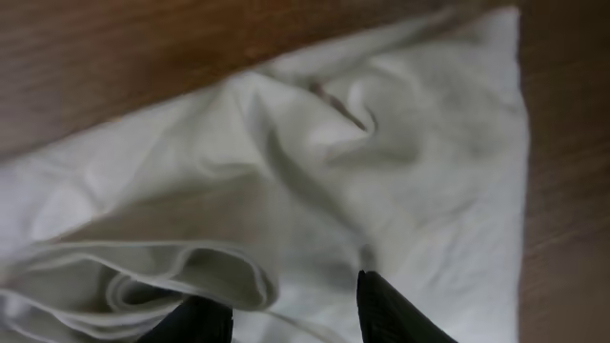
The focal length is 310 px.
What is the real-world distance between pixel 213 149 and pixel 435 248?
0.348 ft

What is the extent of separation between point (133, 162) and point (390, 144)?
3.73 inches

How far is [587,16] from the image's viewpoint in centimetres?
12.7

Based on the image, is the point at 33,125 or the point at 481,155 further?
the point at 481,155

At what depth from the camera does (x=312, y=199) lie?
0.122m

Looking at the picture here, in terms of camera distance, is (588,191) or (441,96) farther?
(588,191)

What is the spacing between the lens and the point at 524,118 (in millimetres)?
134

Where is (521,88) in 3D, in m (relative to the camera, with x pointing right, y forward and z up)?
(0.094, 0.131, 0.035)

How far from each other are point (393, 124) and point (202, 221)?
8.1cm

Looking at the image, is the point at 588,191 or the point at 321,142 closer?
the point at 321,142

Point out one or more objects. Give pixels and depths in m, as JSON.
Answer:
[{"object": "cloth", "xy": [334, 191], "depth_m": 0.122}]

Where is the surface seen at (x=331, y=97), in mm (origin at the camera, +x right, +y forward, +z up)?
(11, 114, 27)

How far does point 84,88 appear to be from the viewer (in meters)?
0.097

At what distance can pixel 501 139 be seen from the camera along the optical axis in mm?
132

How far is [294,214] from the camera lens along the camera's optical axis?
0.398ft

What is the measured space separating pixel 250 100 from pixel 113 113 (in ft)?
0.147

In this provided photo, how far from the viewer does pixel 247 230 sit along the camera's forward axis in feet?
0.382

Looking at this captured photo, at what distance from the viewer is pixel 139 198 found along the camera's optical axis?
109 mm
